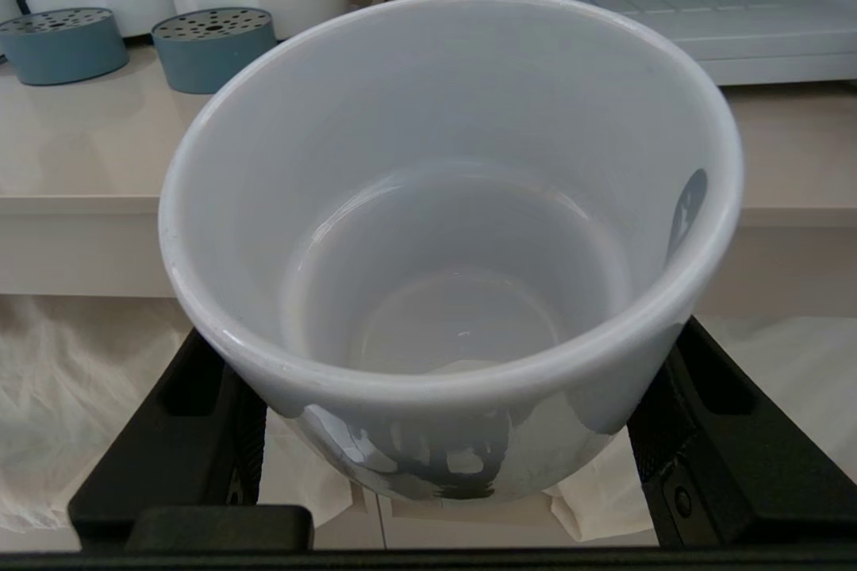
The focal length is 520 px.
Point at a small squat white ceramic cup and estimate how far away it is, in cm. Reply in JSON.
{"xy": [455, 181], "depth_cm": 12.2}
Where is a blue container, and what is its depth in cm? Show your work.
Location: (208, 40)
Edges: (162, 65), (272, 28)
Size in the image = sqrt((272 - 162)**2 + (65 - 28)**2) = 116 px
Physical size ~ 11.2 cm
Depth = focal length * physical size / size in the image = 520 * 11.2 / 116 = 50.2 cm
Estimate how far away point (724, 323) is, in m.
0.540
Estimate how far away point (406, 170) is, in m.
0.122
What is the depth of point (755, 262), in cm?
35.0
